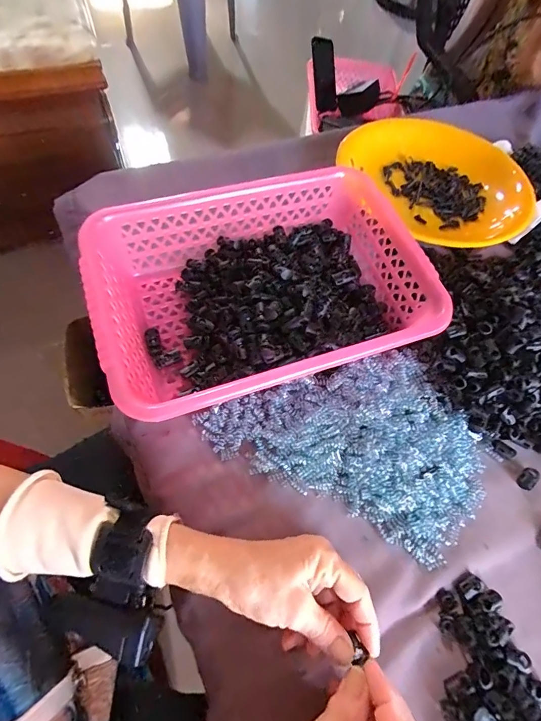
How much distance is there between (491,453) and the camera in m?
0.367

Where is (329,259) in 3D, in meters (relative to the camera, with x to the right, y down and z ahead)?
(0.066, -0.112, 0.426)

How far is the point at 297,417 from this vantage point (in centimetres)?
35.2

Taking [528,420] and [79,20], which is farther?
[79,20]

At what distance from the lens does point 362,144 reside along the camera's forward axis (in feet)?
1.707

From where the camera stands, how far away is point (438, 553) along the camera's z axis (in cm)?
32.4

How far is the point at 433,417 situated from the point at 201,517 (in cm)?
22.9

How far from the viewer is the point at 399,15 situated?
2.084 meters

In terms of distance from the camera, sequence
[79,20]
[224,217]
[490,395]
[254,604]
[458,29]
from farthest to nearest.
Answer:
[458,29]
[79,20]
[224,217]
[490,395]
[254,604]

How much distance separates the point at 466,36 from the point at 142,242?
80.1 cm

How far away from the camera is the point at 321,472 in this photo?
34.2 cm

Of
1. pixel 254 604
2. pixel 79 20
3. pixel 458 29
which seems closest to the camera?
pixel 254 604

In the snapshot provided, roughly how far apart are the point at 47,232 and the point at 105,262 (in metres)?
0.731

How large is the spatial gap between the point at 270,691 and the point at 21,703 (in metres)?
0.164

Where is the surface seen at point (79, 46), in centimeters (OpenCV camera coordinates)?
(-33.5, -54.9, 67.3)

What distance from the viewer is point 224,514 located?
32.4cm

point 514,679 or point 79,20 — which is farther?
point 79,20

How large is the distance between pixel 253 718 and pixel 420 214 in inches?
20.97

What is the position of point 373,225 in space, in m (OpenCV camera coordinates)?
(0.112, -0.146, 0.417)

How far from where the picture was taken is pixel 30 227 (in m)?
0.925

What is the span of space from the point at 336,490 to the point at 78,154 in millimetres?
902

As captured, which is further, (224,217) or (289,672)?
(224,217)

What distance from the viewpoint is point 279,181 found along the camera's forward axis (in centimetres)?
40.6
